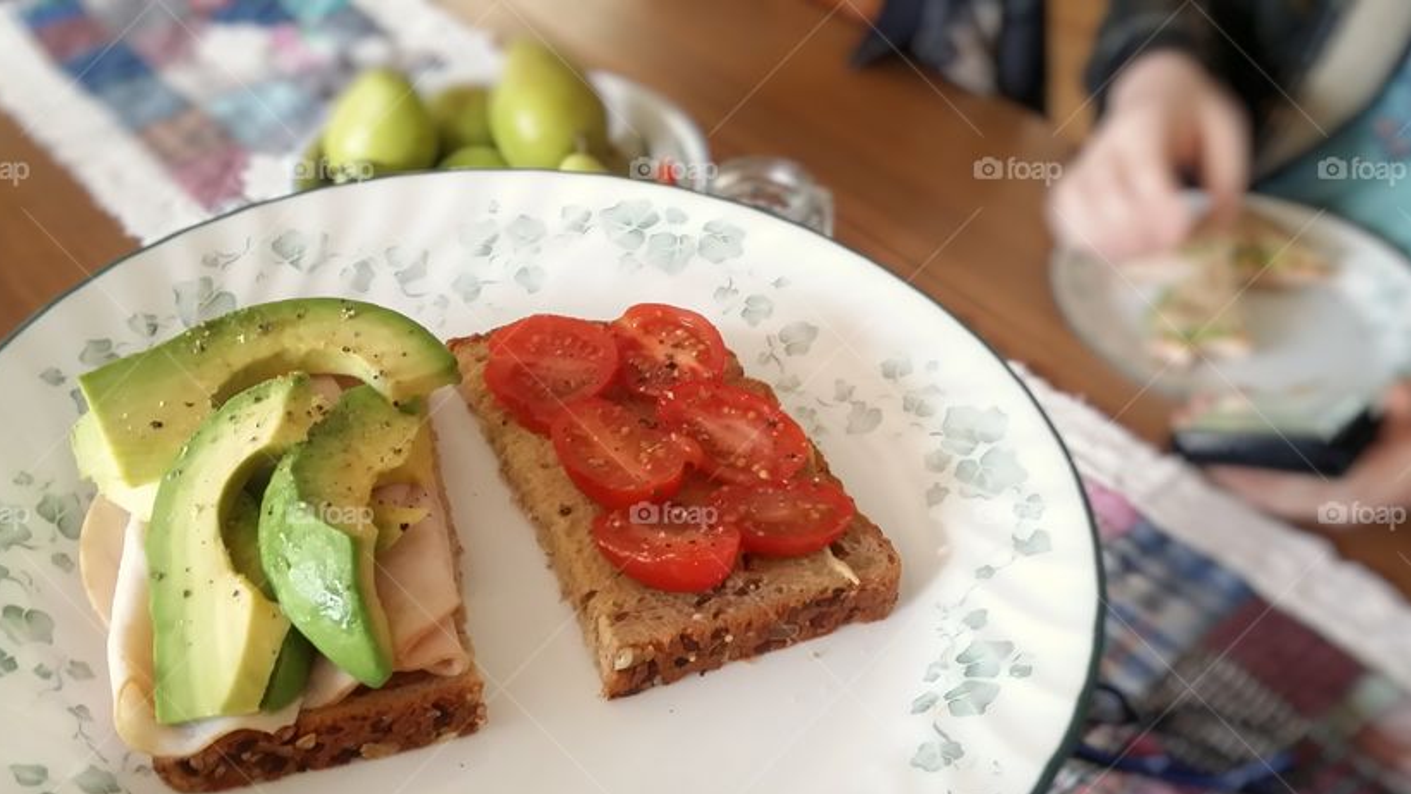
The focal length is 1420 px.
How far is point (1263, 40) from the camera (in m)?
0.470
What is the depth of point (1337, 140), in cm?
45.3
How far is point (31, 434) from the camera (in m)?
0.340
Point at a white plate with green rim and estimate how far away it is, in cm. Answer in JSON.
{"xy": [556, 775], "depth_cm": 30.6}
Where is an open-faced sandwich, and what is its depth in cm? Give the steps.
Pixel: (276, 543)
Endpoints: (258, 305), (289, 770)
Apparent size = √((289 - 258)² + (770 - 305)²) = 466 px
True size ≈ 9.9 cm
Depth = focal length × true size / apparent size = 1420 × 9.9 / 466 = 30.2 cm
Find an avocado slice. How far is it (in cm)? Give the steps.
Pixel: (224, 369)
Endpoints: (73, 434), (417, 324)
Apparent size = √((417 - 73)² + (434 - 324)²) = 361 px
True size ≈ 8.3 cm
Depth = focal length × true size / apparent size = 1420 × 8.3 / 361 = 32.6 cm
